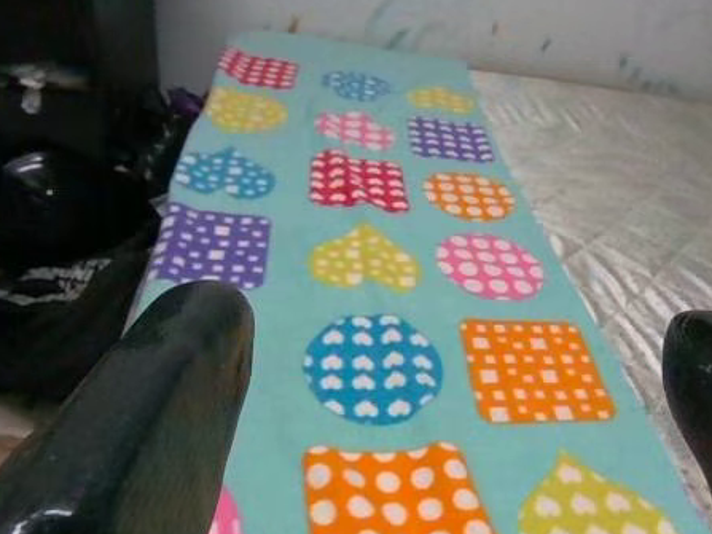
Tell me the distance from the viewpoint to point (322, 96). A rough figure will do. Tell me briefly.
109 centimeters, roughly.
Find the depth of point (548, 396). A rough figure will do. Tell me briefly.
Roughly 60 centimeters from the viewpoint.
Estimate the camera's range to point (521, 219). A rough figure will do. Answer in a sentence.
That's 86 centimeters.
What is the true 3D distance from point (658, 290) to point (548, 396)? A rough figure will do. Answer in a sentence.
That's roughly 27 centimeters.
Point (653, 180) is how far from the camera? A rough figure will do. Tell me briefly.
Depth: 103 centimeters.
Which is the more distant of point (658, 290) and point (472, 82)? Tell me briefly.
Farther: point (472, 82)
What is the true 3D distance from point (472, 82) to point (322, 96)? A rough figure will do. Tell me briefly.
About 34 centimeters apart.
